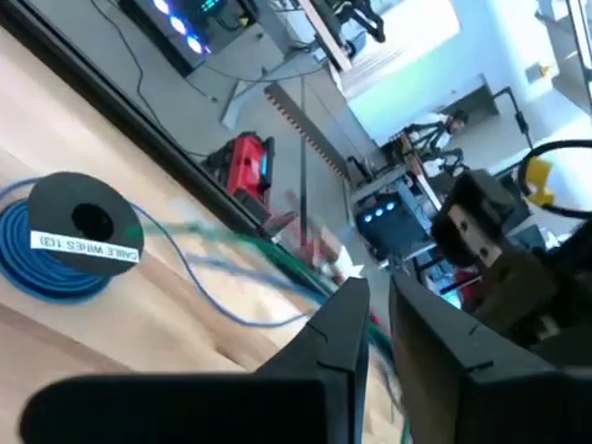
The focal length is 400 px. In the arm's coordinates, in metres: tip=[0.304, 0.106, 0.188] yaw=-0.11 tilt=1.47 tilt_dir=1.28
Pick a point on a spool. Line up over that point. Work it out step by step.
Spool: pixel (67, 242)
Going straight down, the gripper lands: left of the image
Error right in the image ≈ -0.039 m (measured parallel to the ground, though from here the point appears right of the landing spot)
Error up in the image ≈ 0.092 m
Image right, in the arm's axes = (cos(yaw), sin(yaw)) = (cos(-0.11), sin(-0.11)) = (0.994, -0.110)
Image up, in the arm's axes = (-sin(yaw), cos(yaw)) = (0.110, 0.994)
Move = error right · image right + error up · image up = -0.039 · (0.994, -0.110) + 0.092 · (0.110, 0.994) = (-0.029, 0.096) m
Goal = tip + move = (0.304, 0.106) + (-0.029, 0.096) = (0.275, 0.202) m
Distance to move = √((-0.029)² + 0.096²) = 0.100 m
Lined up before the move (within 0.02 m)? 0.100 ≥ 0.02, so no
